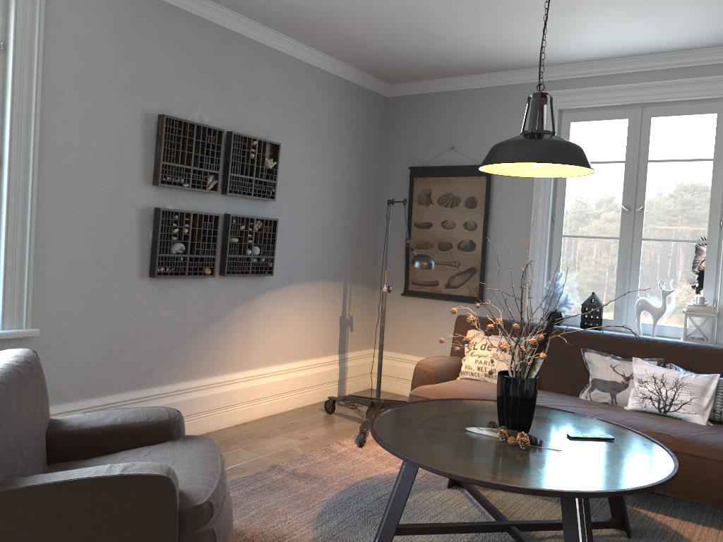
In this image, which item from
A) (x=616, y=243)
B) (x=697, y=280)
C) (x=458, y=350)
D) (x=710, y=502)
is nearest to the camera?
(x=458, y=350)

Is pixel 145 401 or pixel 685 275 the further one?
pixel 685 275

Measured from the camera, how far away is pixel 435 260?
534cm

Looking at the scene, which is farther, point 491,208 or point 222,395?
point 491,208

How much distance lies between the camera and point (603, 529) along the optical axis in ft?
9.77

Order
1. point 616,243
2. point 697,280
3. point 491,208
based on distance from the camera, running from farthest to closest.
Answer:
point 491,208 → point 616,243 → point 697,280

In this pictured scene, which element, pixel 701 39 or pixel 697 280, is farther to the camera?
pixel 697 280

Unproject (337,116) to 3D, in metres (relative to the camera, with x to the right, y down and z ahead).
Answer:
(-0.19, -1.22, 5.11)

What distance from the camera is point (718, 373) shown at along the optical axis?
362 cm

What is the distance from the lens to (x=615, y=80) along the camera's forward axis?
15.0ft

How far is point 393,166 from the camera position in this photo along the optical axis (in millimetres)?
5632

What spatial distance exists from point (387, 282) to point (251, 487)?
110 inches

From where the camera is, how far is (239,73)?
420cm

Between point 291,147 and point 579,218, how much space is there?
2235 millimetres

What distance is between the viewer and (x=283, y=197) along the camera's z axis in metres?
4.63

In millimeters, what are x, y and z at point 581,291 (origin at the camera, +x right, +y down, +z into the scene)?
(1661, 188, 4729)

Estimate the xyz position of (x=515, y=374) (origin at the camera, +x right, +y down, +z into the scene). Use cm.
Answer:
(68, 48, 278)

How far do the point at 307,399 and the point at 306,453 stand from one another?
1273 mm

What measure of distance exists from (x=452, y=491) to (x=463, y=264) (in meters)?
2.26

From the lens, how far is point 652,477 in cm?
235

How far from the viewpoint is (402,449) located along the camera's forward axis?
2.50 meters

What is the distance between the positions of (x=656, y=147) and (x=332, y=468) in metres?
3.14

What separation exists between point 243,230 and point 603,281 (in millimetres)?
2641
